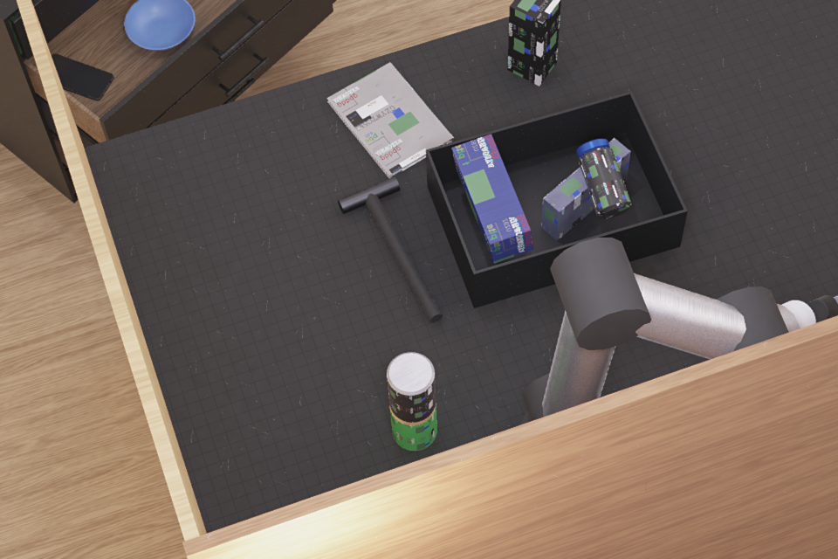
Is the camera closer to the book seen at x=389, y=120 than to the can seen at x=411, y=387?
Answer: No
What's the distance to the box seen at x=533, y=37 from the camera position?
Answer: 308 cm
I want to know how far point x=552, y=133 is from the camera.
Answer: 306 cm
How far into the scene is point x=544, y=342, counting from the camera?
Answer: 294 cm
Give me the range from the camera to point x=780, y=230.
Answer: 303 cm
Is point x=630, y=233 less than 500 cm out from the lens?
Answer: Yes
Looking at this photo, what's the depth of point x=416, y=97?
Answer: 318 cm
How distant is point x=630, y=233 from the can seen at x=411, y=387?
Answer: 51 cm
